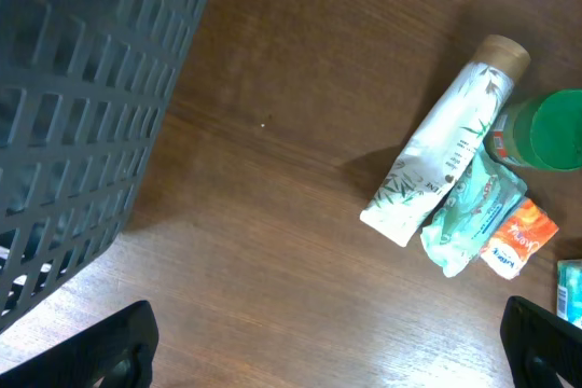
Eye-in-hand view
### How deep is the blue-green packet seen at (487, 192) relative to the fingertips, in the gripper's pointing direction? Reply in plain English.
0.226 m from the fingertips.

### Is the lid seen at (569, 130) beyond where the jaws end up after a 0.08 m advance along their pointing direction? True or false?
true

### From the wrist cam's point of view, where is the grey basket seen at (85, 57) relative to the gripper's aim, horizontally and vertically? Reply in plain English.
The move is 0.121 m to the left and 0.058 m up.

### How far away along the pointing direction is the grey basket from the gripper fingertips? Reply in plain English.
0.113 m in the pointing direction.

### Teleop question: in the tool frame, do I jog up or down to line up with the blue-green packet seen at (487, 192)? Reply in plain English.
To aim directly at the blue-green packet seen at (487, 192), the end effector must shift, in its own frame, down.

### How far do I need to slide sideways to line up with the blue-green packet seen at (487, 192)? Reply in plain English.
0.147 m to the right, approximately.

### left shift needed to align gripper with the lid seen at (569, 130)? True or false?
false

